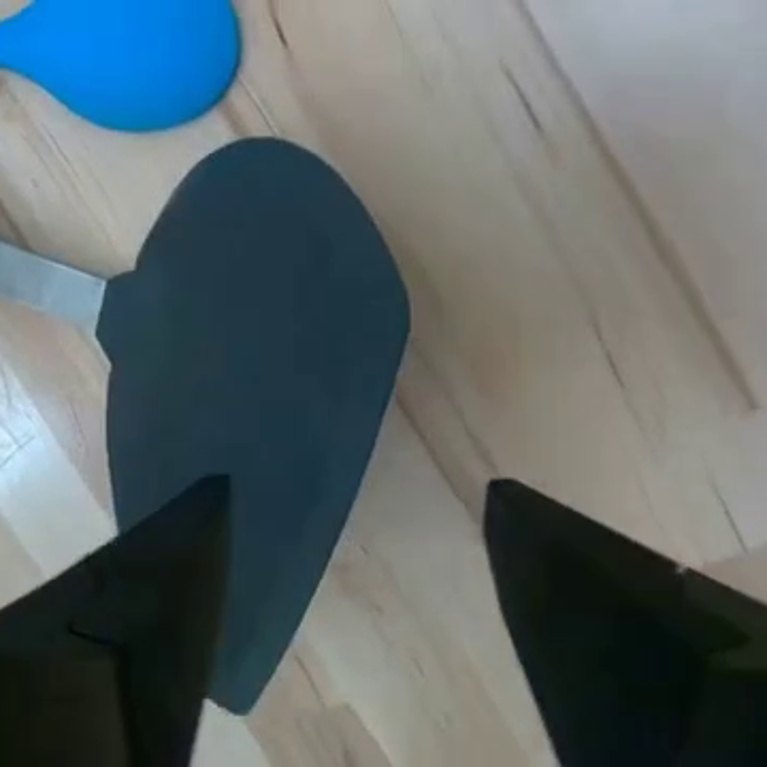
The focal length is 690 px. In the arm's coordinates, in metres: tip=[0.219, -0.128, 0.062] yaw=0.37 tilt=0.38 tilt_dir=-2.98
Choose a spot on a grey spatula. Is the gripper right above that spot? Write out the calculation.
Grey spatula: at (252, 363)
Where the gripper would land: (445, 379)
Gap right in the image ≈ -0.032 m
Gap up in the image ≈ 0.014 m
Image right, in the arm's axes = (cos(yaw), sin(yaw)) = (cos(0.37), sin(0.37)) = (0.932, 0.362)
Image up, in the arm's axes = (-sin(yaw), cos(yaw)) = (-0.362, 0.932)
Move = gap right × image right + gap up × image up = -0.032 × (0.932, 0.362) + 0.014 × (-0.362, 0.932) = (-0.035, 0.001) m
Goal = tip + move = (0.219, -0.128) + (-0.035, 0.001) = (0.184, -0.127) m
Distance to move = √((-0.035)² + 0.001²) = 0.035 m
Lined up (within 0.02 m)? 0.035 ≥ 0.02, so no
